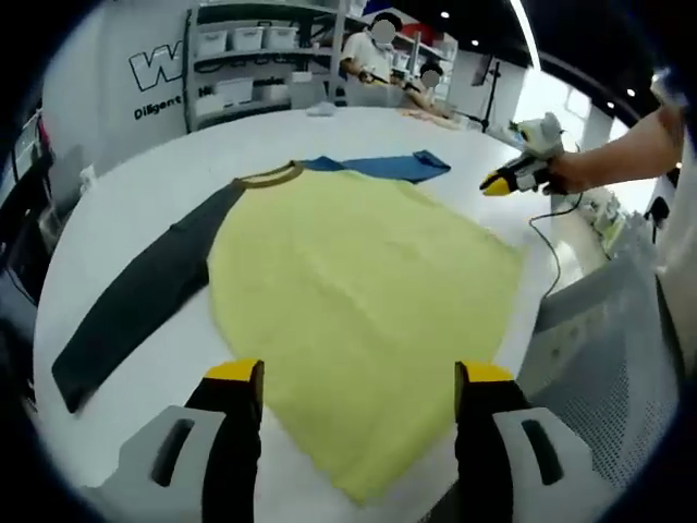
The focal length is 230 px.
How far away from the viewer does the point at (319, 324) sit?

~19.1 centimetres

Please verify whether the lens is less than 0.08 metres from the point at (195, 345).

no

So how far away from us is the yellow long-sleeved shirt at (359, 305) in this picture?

~20.9 centimetres

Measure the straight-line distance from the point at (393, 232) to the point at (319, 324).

~15.8 centimetres

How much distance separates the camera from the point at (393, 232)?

~29.2 centimetres

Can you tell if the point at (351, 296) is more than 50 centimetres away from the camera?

no

